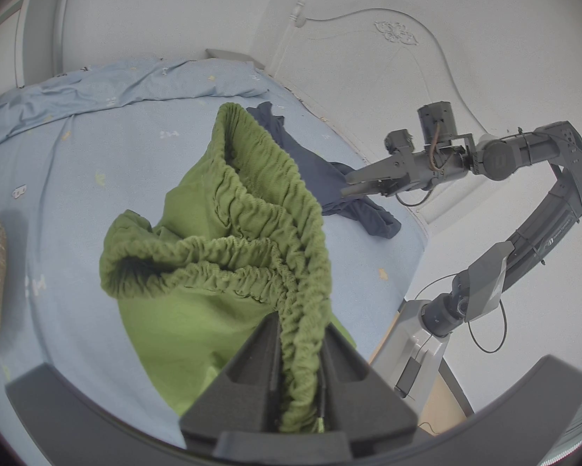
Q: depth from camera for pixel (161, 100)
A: approx. 0.431 metres
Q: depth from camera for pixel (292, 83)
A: approx. 0.903 metres
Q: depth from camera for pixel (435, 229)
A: approx. 0.643 metres
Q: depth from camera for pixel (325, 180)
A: approx. 0.460 metres
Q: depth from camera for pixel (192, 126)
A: approx. 0.423 metres
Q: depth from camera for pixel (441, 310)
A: approx. 0.295 metres
